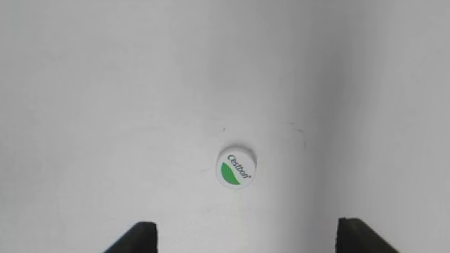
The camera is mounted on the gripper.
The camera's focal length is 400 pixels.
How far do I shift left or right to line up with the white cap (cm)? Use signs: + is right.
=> -0.7
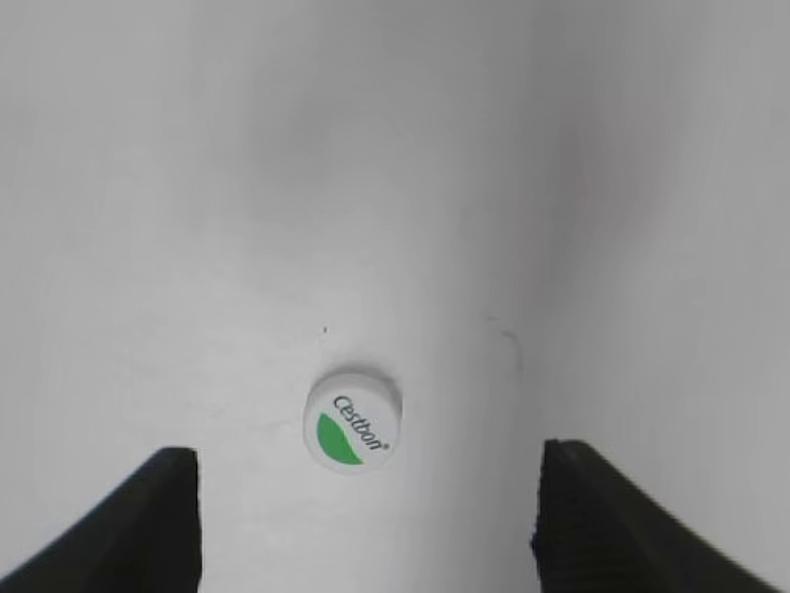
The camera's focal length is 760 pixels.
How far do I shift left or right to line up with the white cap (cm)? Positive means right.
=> -0.5
